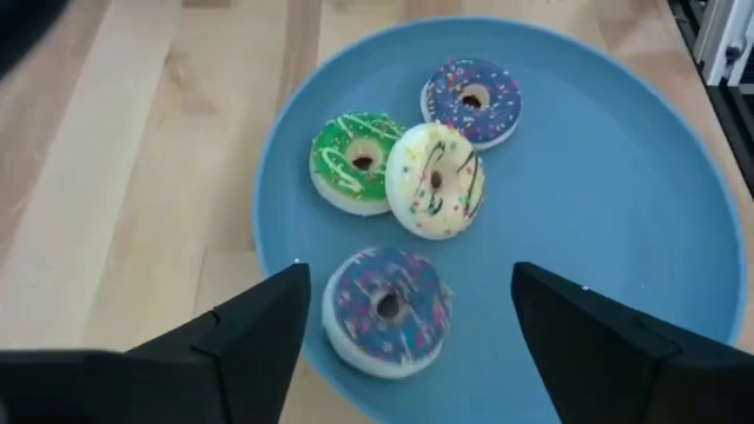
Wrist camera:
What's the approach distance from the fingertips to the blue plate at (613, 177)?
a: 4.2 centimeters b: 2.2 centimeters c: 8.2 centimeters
c
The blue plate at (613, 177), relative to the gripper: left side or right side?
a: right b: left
a
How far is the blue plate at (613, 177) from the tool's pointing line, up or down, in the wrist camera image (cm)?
Up 1.0 centimeters.
